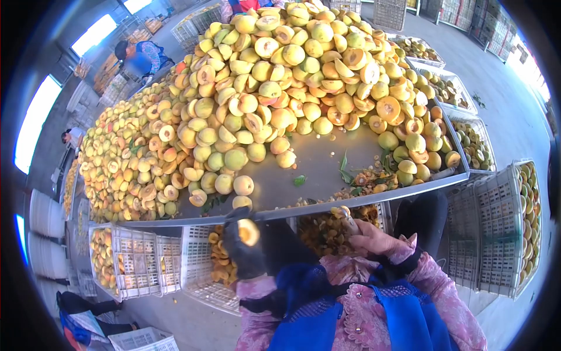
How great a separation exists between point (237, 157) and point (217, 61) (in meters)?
0.313

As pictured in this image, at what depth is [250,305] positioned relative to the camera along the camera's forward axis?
30.5cm

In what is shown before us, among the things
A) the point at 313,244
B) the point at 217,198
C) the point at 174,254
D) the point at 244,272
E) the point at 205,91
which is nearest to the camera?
the point at 244,272

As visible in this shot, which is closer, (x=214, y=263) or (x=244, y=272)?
(x=244, y=272)

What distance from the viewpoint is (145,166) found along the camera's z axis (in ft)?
1.880

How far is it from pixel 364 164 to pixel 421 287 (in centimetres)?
36.4

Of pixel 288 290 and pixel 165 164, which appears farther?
pixel 165 164

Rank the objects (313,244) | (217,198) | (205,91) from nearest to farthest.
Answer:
1. (205,91)
2. (217,198)
3. (313,244)

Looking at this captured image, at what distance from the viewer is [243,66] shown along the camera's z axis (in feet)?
1.343

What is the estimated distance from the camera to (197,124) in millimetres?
492

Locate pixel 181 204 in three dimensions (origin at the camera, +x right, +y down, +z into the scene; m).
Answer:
(-0.418, 0.093, 0.604)

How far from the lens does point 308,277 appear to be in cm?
40.5

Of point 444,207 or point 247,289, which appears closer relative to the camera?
point 247,289

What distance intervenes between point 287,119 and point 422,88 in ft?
1.683

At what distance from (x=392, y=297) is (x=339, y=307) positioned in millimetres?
86

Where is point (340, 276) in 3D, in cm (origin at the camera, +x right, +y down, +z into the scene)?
(11.5, 21.4, 34.8)

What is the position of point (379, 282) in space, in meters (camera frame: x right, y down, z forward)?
(0.185, 0.207, 0.287)

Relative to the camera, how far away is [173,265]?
30.28 inches

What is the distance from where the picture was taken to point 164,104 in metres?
0.560

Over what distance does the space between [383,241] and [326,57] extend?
18.74 inches

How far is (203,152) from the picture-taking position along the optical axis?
52.1 cm

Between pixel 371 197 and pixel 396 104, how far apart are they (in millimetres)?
269

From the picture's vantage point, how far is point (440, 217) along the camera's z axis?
0.345 metres
